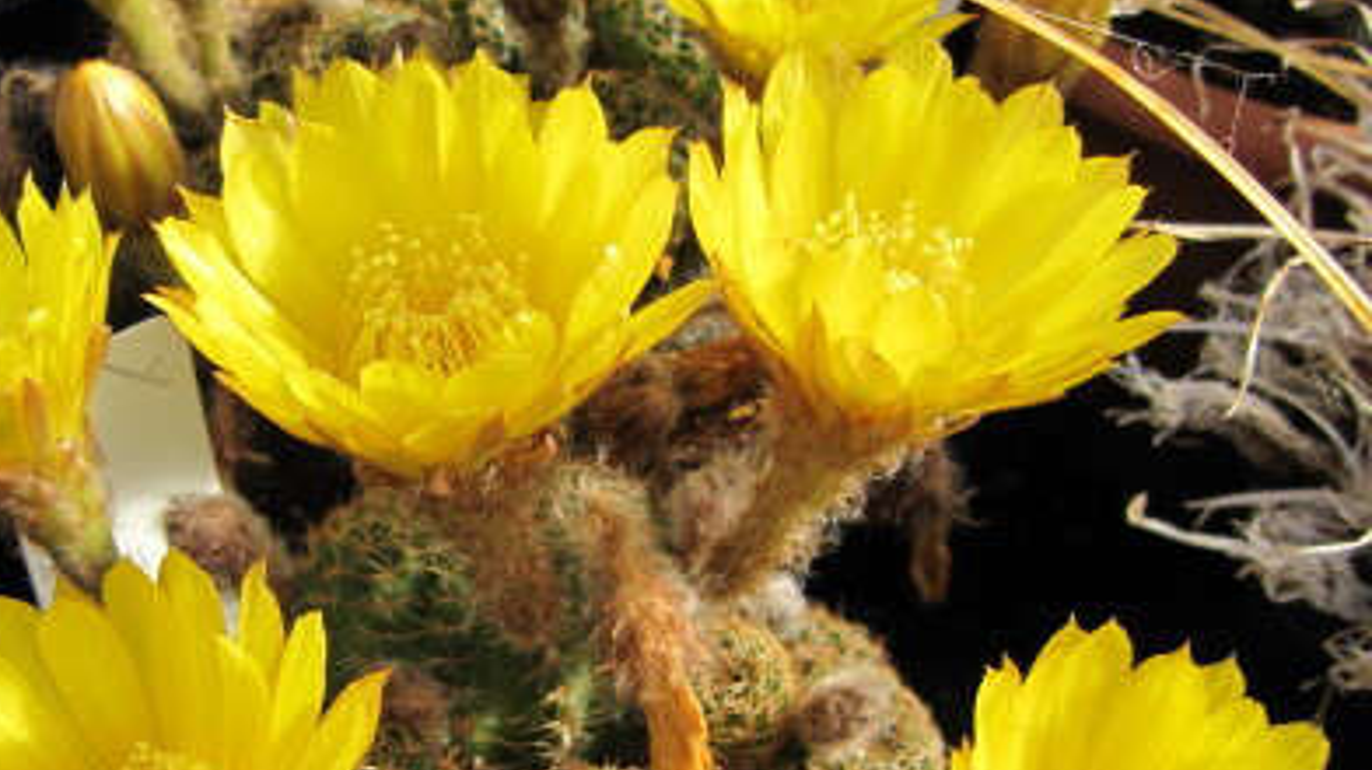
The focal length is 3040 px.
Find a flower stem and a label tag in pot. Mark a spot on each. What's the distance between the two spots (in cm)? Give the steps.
Flower stem: at (785, 502), depth ≈ 24.8 cm
Label tag in pot: at (145, 442), depth ≈ 27.2 cm
Offset across the image ≈ 5.6 cm
Depth offset = 27.2 - 24.8 = 2.4 cm
Total distance = √(offset across the image² + depth offset²) = √(5.6² + 2.4²) = 6.1 cm
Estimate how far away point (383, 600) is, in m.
0.255
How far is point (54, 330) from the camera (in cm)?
24.6
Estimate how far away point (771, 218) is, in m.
0.241
